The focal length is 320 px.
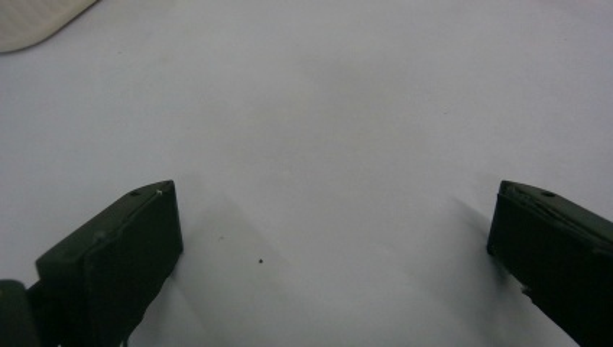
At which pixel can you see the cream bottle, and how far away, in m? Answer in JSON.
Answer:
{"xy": [33, 22], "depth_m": 0.141}

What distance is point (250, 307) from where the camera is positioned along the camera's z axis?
88 mm

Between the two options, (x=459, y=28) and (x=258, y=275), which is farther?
(x=459, y=28)

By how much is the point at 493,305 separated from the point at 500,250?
0.019m

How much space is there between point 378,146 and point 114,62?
0.368ft

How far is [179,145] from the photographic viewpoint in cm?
11.2

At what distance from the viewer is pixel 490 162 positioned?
0.353ft

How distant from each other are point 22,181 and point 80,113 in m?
0.030

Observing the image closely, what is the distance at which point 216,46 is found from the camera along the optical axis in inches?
5.23

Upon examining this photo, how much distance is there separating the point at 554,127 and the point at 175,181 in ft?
0.446

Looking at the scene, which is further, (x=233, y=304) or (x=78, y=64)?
(x=78, y=64)

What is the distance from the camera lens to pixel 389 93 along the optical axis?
12.1 cm

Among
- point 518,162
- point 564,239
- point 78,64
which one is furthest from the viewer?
point 78,64

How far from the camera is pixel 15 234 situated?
0.098 meters

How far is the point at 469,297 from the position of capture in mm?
89

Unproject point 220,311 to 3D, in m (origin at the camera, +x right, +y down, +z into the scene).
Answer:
(-0.024, 0.039, 0.088)

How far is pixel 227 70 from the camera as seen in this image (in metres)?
0.127

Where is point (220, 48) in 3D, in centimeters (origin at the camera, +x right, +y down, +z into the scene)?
(-3.6, -5.3, 13.2)
